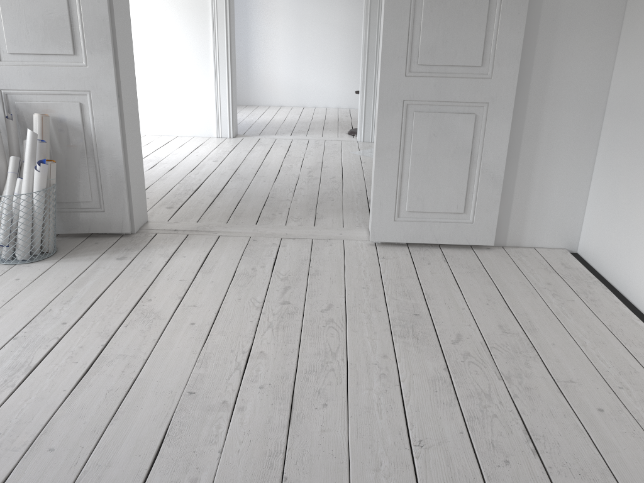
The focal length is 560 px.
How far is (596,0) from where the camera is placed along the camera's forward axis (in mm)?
2623

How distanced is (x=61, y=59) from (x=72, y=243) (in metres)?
0.92

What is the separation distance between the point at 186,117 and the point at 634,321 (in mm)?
4786

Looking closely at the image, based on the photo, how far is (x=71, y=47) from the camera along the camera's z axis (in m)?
2.68

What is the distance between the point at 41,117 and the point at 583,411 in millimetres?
2623

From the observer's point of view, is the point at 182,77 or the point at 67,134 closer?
the point at 67,134

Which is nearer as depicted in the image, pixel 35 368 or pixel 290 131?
pixel 35 368

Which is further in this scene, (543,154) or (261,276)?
(543,154)

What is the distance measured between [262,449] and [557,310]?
1446 millimetres

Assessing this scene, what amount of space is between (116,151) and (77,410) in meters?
1.59

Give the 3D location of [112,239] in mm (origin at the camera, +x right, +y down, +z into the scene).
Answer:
(-1127, 2, 2996)

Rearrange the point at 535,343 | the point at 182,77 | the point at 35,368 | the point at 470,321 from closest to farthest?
the point at 35,368 < the point at 535,343 < the point at 470,321 < the point at 182,77

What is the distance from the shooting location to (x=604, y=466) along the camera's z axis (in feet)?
4.91

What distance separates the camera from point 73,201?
294 cm

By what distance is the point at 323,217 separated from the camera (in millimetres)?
3450

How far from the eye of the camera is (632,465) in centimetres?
151

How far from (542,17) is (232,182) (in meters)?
2.41

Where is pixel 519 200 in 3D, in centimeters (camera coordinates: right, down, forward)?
(105, -21, 297)

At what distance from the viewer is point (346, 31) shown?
814 centimetres

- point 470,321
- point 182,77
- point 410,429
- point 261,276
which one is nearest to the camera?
point 410,429

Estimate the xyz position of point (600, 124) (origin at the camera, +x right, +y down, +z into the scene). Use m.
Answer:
(1.41, -0.58, 2.82)

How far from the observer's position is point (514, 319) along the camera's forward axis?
2.27 metres

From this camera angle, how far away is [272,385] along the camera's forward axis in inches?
70.6
